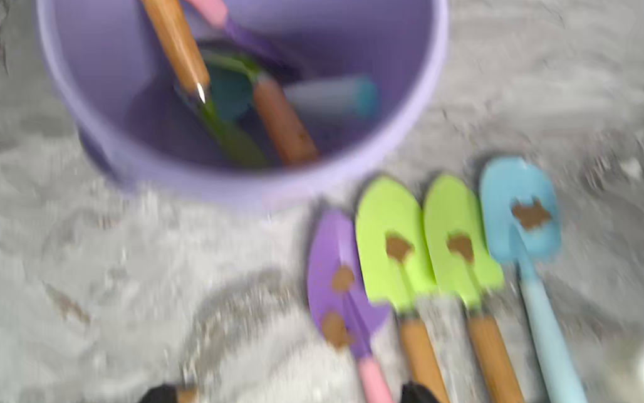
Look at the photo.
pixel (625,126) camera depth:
44.1 cm
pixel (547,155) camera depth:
41.9 cm
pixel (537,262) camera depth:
39.3 cm
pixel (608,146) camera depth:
43.2 cm
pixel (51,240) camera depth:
33.0 cm
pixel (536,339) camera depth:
36.3 cm
